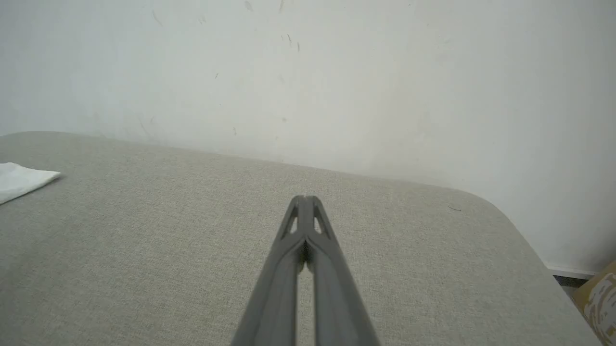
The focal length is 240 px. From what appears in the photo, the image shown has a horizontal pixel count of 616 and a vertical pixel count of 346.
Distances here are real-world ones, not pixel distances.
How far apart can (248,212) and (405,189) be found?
0.28 m

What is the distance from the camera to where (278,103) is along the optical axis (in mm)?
528

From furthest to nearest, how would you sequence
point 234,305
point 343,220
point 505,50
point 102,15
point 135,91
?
point 135,91
point 102,15
point 505,50
point 343,220
point 234,305

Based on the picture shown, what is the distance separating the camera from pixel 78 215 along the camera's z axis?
0.938ft

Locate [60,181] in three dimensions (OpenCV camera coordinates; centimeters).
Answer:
(-36.6, 1.4, 34.0)

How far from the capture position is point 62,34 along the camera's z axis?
52.2 centimetres

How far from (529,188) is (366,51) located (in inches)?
19.63

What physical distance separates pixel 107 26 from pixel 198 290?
0.61 metres

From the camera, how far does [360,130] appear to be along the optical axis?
53.2 centimetres

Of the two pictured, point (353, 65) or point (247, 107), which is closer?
point (353, 65)

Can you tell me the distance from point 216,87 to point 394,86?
0.38 meters

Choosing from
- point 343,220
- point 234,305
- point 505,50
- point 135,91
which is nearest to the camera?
point 234,305

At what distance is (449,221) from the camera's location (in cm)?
36.0

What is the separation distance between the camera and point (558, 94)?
422 mm

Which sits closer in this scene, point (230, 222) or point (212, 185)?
point (230, 222)

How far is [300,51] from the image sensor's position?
18.14 inches

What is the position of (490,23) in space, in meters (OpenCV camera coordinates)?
(0.312, -0.252, 0.385)

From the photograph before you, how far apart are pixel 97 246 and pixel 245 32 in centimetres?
42.4

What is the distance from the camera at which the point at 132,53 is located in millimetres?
519

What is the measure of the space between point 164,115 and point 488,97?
72.7cm

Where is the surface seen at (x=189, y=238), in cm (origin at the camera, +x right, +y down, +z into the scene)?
(-13.4, 7.6, 27.2)

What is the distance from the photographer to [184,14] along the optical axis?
18.01 inches

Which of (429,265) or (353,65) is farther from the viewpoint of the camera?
(353,65)
